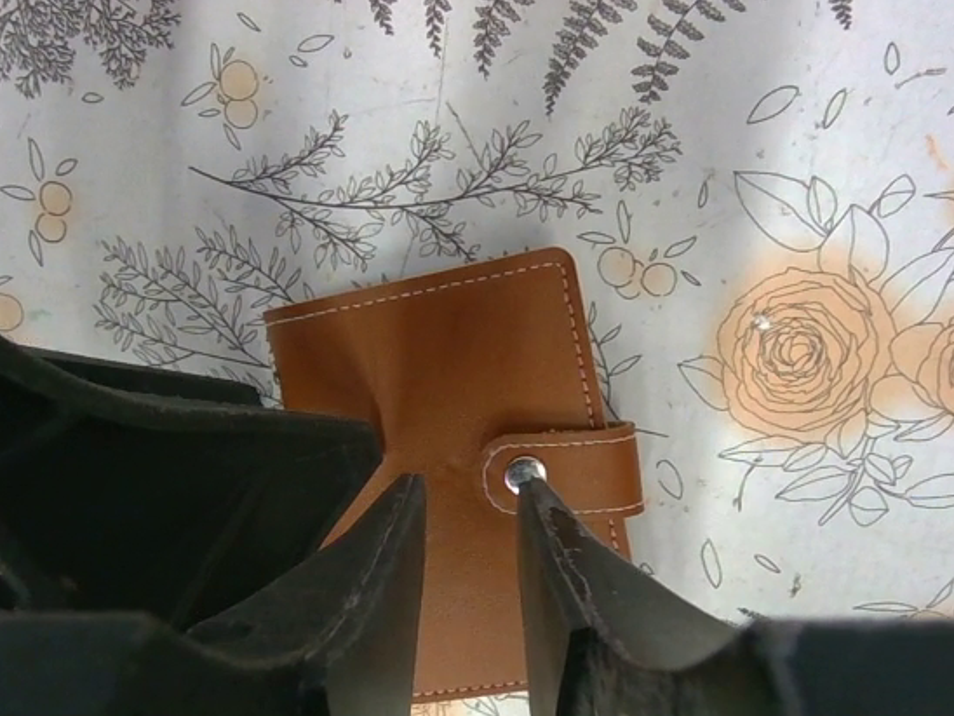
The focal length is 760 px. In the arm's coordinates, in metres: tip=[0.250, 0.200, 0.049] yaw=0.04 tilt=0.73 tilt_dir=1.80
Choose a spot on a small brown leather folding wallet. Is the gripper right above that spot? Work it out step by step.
Small brown leather folding wallet: at (443, 354)
Spot straight below the gripper: (489, 463)
Offset right in the picture: about -0.011 m
Offset up in the picture: about 0.025 m
Picture right, in the arm's axes = (cos(yaw), sin(yaw)) = (cos(0.04), sin(0.04)) = (0.999, 0.040)
Picture up, in the arm's axes = (-sin(yaw), cos(yaw)) = (-0.040, 0.999)
Move = offset right * picture right + offset up * picture up = -0.011 * (0.999, 0.040) + 0.025 * (-0.040, 0.999) = (-0.012, 0.025) m
Target = tip + move = (0.250, 0.200) + (-0.012, 0.025) = (0.238, 0.225) m
Length of the move = sqrt((-0.012)^2 + 0.025^2) = 0.028 m
Lined up (within 0.02 m)? 0.028 >= 0.02, so no
